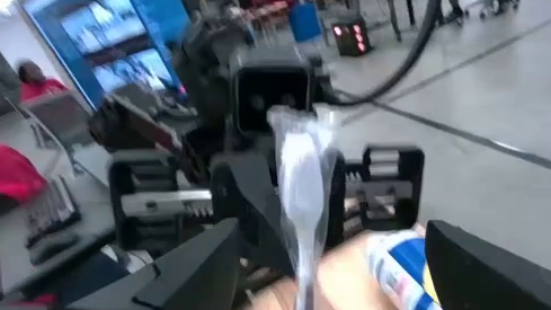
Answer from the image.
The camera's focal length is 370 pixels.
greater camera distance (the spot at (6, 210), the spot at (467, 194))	spot at (467, 194)
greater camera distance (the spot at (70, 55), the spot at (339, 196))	spot at (70, 55)
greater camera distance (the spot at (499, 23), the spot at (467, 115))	spot at (499, 23)
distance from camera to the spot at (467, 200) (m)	1.97
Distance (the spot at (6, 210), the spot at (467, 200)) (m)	2.14
